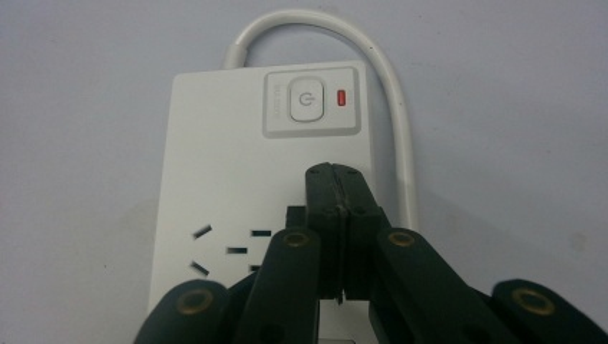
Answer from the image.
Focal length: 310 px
**Assuming the axes x right, y down, z forward, what is the location of the power button in centimetres relative to the camera?**
(0.0, -2.8, 12.4)

**Where is the lit red indicator located with respect to the camera? Answer as x, y, z in centimetres, with axes x right, y down, z forward.**
(1.5, -3.0, 12.3)

